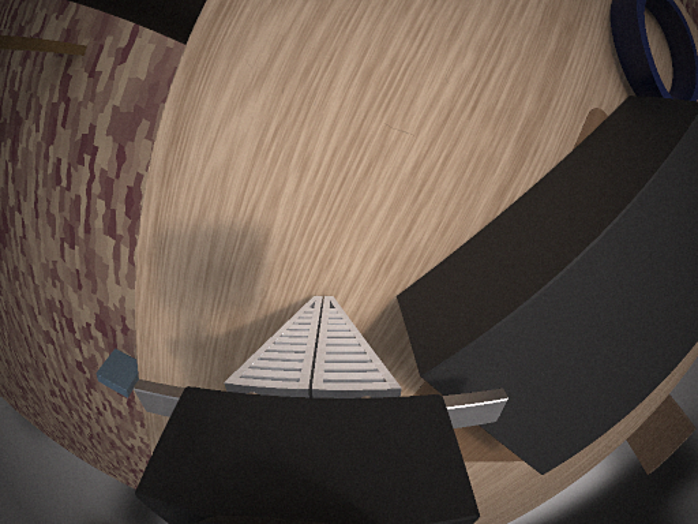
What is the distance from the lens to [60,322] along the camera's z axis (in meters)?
1.19

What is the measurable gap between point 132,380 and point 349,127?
1.66 meters

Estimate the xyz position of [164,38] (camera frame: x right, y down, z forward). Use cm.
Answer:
(-63.9, -77.1, 68.6)

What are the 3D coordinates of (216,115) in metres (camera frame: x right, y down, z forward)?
(-0.062, -0.069, 0.119)

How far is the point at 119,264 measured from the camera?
103.9cm

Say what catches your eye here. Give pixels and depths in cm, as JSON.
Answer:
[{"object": "box", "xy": [573, 287], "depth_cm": 9.1}]

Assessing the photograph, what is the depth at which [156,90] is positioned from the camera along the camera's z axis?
2.515 feet

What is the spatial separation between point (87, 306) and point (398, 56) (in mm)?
1762

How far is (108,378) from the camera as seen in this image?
1079mm

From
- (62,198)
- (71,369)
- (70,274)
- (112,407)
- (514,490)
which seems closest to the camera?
(514,490)

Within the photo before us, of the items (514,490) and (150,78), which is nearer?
(514,490)

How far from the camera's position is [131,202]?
932mm

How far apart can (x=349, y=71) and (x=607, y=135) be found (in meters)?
0.14

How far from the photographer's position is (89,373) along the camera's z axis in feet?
4.47

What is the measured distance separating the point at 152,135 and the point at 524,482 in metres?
1.36

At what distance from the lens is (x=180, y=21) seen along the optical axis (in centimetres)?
24.3

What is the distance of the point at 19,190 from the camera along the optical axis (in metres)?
0.84

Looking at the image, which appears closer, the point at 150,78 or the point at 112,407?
the point at 150,78
